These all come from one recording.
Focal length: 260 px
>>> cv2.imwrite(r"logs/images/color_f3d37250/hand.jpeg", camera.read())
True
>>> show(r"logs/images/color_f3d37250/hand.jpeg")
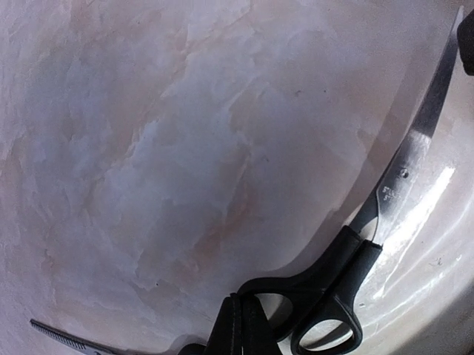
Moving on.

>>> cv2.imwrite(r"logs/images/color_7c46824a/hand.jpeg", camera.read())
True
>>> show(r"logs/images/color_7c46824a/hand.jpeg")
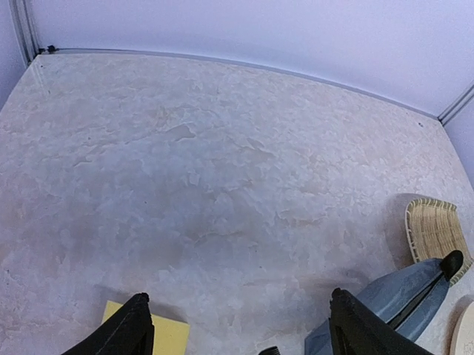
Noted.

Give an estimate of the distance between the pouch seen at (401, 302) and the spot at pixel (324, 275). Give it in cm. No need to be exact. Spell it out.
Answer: Eleven centimetres.
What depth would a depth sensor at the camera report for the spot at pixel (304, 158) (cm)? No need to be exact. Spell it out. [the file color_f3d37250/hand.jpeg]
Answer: Eight centimetres.
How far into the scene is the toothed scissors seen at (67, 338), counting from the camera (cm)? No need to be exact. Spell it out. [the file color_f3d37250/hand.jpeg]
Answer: Twelve centimetres.
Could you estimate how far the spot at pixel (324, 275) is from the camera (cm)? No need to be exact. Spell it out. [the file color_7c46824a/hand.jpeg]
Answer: Thirty-one centimetres.
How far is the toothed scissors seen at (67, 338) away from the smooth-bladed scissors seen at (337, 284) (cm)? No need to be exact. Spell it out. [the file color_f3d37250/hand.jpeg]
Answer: Seventeen centimetres.
